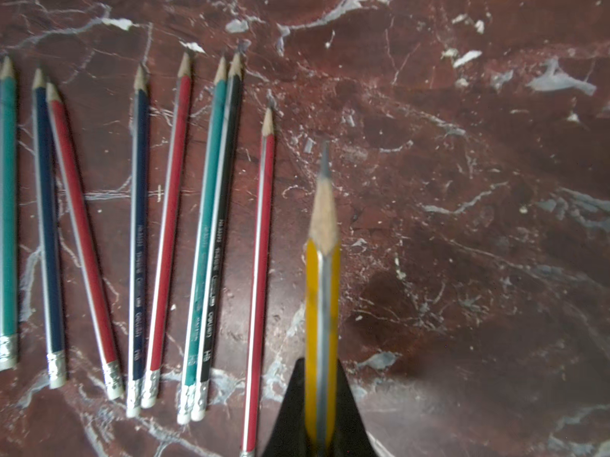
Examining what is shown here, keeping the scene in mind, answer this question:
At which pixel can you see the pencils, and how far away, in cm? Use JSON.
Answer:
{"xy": [170, 237], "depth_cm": 14.7}

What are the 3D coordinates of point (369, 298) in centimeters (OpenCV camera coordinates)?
(3.2, 3.2, 12.5)

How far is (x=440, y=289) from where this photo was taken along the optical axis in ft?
0.39

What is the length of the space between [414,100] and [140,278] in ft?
0.55

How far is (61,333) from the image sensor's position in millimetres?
163

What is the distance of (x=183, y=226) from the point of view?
5.84 inches

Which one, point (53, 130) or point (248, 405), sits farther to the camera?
point (53, 130)

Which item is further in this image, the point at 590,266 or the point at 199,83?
the point at 199,83

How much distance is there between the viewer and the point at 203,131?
145 mm

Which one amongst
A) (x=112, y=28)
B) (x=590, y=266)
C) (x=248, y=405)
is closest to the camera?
(x=590, y=266)

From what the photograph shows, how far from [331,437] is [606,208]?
0.14 m

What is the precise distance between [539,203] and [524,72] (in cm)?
5.5

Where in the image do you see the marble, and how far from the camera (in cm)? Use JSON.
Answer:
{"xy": [511, 237], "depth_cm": 11.1}

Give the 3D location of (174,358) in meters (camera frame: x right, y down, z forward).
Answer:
(-0.073, 0.068, 0.149)

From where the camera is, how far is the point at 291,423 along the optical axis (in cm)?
6.7

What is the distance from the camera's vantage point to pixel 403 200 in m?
0.12

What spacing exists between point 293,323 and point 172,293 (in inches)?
2.83

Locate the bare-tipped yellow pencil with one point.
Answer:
[323,277]

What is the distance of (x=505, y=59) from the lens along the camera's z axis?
111 mm

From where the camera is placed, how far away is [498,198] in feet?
0.37
